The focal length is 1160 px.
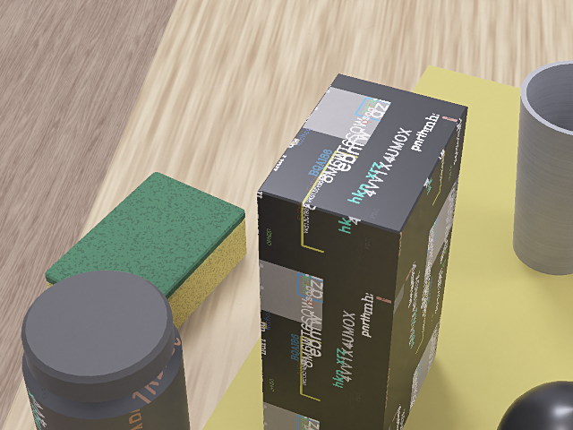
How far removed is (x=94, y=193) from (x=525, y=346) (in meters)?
1.369

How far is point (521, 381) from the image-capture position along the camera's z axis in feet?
2.002

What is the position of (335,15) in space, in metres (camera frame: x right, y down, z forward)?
(0.036, -0.149, 0.864)

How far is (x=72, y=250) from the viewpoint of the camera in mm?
633

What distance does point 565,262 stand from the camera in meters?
0.658

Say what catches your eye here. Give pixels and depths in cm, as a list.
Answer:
- jar (104, 356): 43.1 cm

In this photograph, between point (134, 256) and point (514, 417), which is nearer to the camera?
point (514, 417)

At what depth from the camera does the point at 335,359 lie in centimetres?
51.6

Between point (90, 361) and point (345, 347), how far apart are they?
12.6cm

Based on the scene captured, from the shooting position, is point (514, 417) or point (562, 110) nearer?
point (514, 417)

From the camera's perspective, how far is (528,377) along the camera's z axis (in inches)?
24.09

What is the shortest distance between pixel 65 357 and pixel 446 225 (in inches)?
7.76

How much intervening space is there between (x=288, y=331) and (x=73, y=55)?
5.809 ft

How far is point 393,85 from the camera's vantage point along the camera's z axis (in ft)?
2.627

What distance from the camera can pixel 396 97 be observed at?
51.2 centimetres

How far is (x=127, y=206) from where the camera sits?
2.160ft

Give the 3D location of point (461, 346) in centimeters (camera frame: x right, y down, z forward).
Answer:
(9.5, 7.1, 62.8)

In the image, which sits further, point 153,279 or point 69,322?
point 153,279
